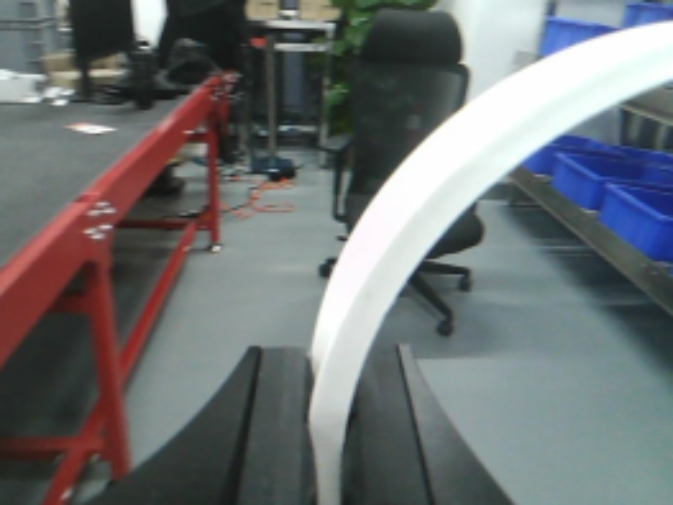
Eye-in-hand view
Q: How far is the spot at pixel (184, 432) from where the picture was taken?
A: 8.3 centimetres
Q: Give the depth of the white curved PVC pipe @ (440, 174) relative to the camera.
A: 8.4 centimetres
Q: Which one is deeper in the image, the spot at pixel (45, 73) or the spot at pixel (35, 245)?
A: The spot at pixel (45, 73)
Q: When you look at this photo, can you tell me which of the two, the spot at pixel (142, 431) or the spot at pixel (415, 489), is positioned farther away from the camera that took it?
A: The spot at pixel (142, 431)
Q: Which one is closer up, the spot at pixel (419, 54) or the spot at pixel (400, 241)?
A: The spot at pixel (400, 241)
